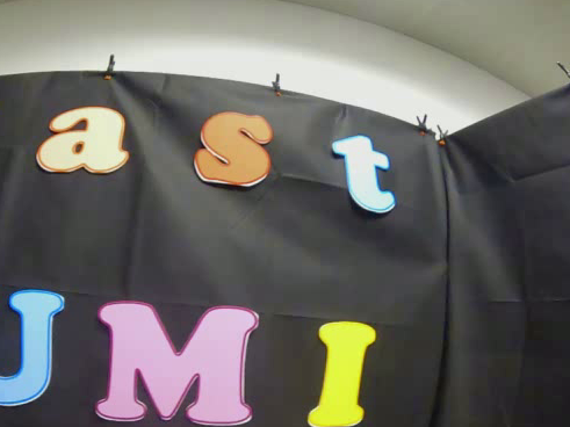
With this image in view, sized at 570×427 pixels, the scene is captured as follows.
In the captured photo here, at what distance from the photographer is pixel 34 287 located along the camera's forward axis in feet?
2.342

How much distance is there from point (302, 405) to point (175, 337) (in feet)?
1.176

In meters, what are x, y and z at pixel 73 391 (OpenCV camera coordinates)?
(-0.452, 0.427, 0.640)

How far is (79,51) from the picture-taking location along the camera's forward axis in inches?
46.35

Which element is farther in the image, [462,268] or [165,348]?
[462,268]

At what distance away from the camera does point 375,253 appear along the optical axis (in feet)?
3.418

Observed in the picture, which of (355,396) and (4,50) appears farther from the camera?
(4,50)

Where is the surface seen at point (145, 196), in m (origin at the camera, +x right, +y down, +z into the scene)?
(-0.334, -0.057, 0.893)

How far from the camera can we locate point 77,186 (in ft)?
2.811

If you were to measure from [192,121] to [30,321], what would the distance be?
2.436 ft

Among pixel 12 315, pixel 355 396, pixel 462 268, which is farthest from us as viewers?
pixel 462 268

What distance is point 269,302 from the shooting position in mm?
877

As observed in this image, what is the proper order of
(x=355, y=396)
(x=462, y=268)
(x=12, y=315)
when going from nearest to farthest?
(x=12, y=315) → (x=355, y=396) → (x=462, y=268)

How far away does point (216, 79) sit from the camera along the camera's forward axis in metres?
1.159

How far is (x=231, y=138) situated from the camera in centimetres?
105.5

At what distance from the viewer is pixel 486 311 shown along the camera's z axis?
3.207 feet

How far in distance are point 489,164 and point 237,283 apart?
97.6cm

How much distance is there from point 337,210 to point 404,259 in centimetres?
25.4

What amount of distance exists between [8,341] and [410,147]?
4.507ft

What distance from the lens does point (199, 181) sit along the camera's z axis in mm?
963

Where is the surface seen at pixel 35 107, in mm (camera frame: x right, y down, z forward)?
(-696, -422, 931)

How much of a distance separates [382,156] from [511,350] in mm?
767

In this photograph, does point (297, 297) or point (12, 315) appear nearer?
point (12, 315)
